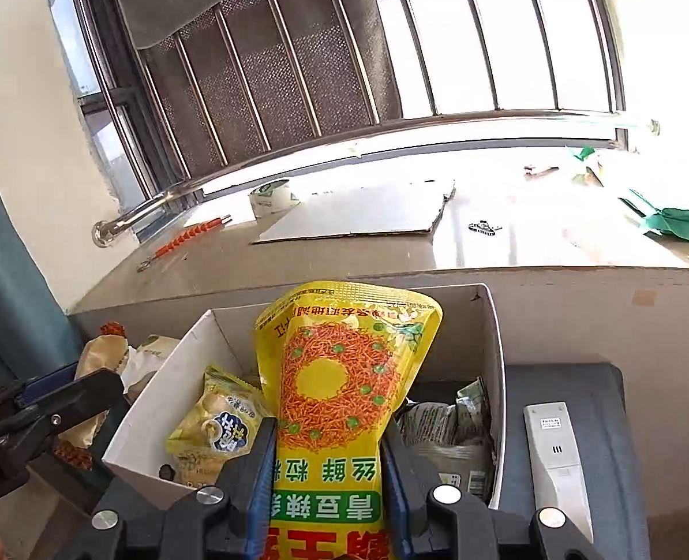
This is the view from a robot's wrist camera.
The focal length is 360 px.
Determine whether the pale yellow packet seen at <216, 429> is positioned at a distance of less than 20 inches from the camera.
yes
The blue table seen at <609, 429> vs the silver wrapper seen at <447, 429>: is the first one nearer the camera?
no
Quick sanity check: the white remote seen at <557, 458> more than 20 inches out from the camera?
no
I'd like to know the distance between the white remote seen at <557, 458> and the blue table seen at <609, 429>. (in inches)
3.2
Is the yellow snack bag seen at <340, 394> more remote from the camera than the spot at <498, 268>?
no
